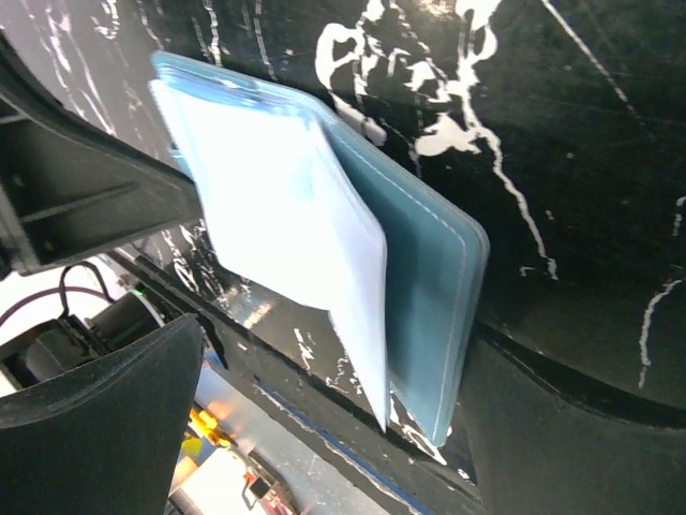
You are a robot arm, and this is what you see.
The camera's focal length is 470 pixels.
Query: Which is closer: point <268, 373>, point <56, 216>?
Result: point <56, 216>
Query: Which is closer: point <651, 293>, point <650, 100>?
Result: point <650, 100>
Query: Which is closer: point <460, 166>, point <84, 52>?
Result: point <460, 166>
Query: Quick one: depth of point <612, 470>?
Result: 0.063 m
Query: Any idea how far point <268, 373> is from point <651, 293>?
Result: 0.317 m
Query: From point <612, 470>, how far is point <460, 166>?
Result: 0.081 m
